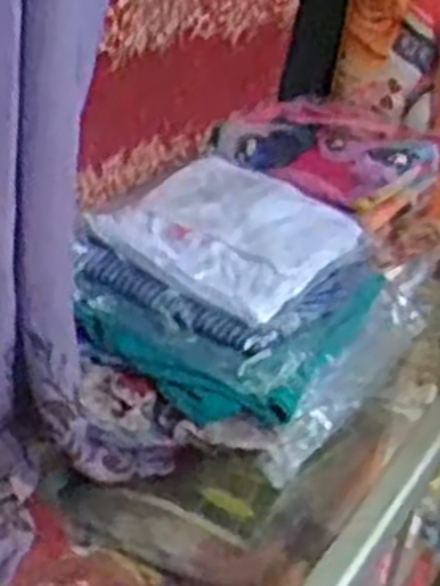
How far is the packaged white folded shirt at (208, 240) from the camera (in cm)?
108.9
